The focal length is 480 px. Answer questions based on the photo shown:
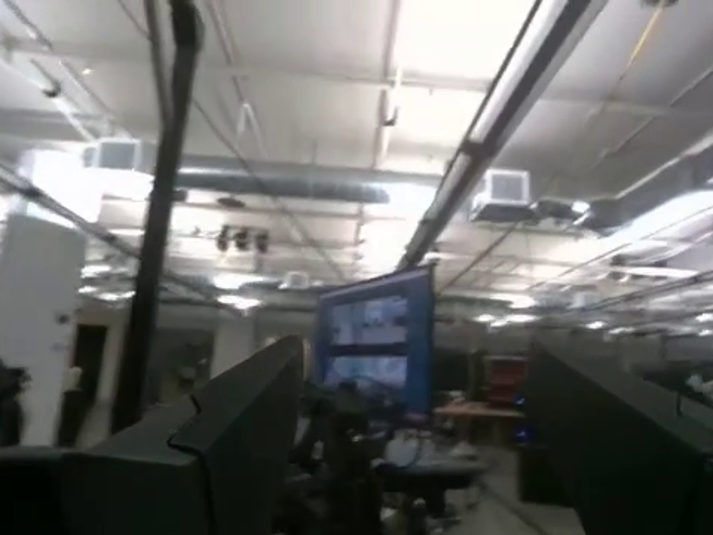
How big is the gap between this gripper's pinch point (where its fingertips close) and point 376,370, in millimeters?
1319

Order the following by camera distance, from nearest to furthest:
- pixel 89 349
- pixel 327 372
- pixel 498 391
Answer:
pixel 327 372, pixel 89 349, pixel 498 391

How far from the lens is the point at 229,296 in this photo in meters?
4.659

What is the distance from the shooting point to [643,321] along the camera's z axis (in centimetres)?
462.0

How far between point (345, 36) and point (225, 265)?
2.680m

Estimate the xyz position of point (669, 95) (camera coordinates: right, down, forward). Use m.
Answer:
(1.955, -1.072, 2.927)

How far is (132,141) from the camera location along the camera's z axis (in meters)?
3.651

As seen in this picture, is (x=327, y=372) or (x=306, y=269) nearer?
(x=327, y=372)

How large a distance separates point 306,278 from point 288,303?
0.308m

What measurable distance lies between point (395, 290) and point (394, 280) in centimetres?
3.2

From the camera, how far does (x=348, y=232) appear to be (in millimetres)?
4830

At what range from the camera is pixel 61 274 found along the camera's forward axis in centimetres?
395.3

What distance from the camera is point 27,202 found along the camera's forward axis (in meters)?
3.898

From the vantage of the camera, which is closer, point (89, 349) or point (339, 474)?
point (339, 474)

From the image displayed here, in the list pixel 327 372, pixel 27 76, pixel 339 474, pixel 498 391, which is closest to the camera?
pixel 339 474

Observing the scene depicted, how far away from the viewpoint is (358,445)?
841 millimetres

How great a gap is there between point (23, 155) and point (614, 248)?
5201 mm

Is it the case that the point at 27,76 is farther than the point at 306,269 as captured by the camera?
No

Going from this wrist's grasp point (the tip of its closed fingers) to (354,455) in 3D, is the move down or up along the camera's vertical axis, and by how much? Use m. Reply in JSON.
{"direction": "down", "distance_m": 0.306}

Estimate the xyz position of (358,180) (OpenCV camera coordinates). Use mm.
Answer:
(23, -663, 3702)

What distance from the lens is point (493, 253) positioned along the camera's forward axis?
4.861 metres

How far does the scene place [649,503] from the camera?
0.066m

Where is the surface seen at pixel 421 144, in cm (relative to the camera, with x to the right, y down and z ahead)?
(47.9, -90.0, 353.9)

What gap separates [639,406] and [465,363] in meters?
4.905

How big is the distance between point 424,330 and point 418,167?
8.963 ft

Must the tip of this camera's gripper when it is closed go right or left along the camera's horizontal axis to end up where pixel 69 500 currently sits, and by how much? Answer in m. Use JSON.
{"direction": "left", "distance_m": 0.036}

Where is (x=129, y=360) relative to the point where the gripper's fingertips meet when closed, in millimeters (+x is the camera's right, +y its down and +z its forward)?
(-378, 130, 679)
